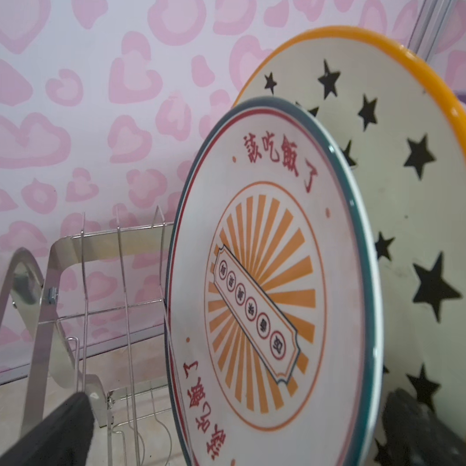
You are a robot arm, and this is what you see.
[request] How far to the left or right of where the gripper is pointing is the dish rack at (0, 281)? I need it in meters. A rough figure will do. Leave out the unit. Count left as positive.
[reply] +0.12
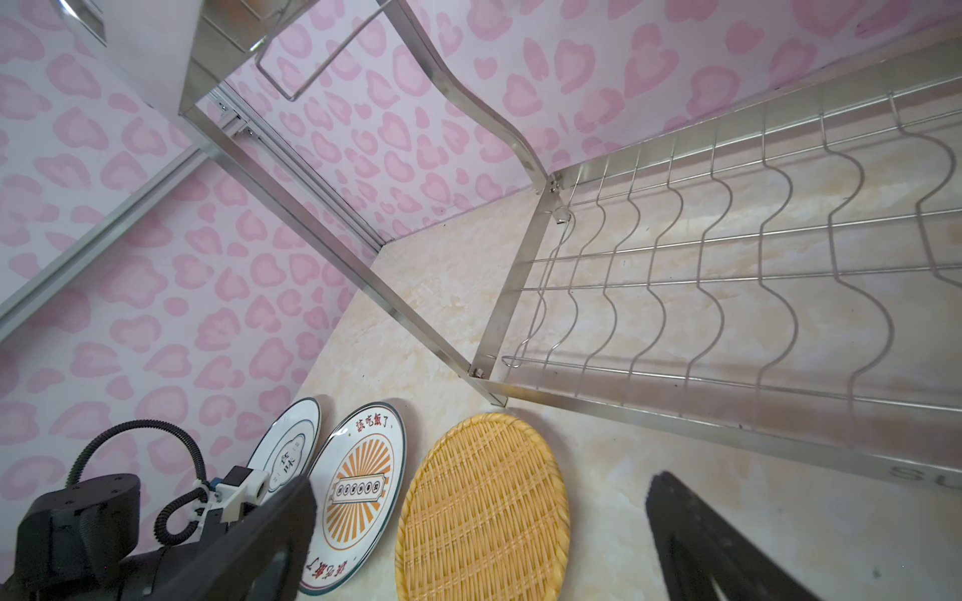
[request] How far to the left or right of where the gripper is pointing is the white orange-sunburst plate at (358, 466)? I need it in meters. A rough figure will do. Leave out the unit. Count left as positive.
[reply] +0.16
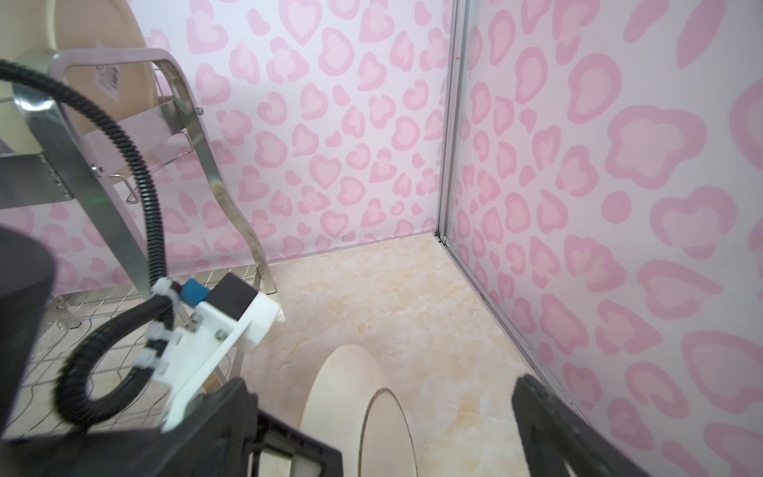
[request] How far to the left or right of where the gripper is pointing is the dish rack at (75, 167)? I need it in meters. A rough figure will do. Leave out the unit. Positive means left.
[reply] +0.19
